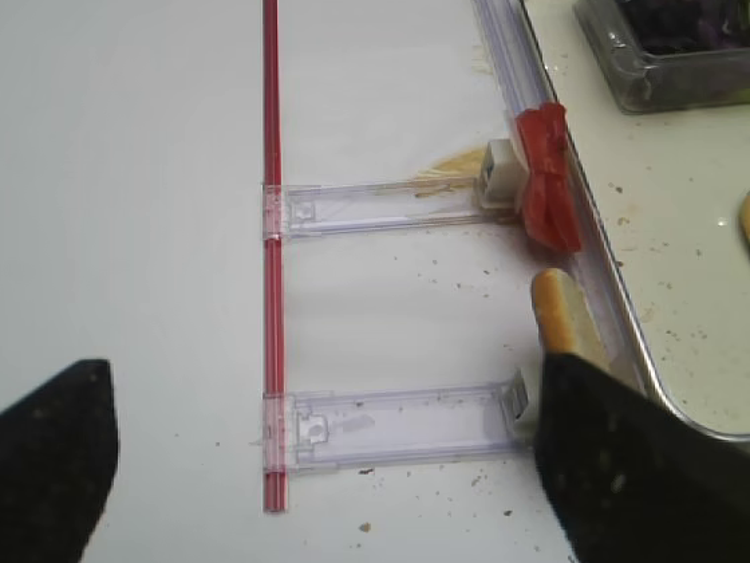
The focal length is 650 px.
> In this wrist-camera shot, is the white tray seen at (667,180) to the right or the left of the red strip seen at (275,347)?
Right.
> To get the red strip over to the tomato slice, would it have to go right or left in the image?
Right.
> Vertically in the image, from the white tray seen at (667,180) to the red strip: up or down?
Down.
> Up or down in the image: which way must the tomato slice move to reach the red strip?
Down.
